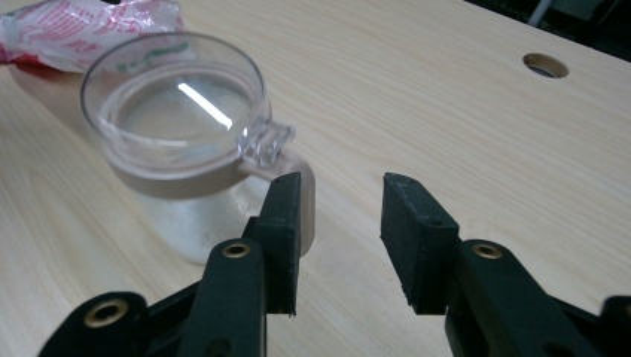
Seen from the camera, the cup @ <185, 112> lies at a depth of 16 cm.
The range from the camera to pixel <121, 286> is 19 cm.
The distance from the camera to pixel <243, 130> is 13 cm.
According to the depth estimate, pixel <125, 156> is 13 cm from the camera.
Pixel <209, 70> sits 16 cm from the camera.
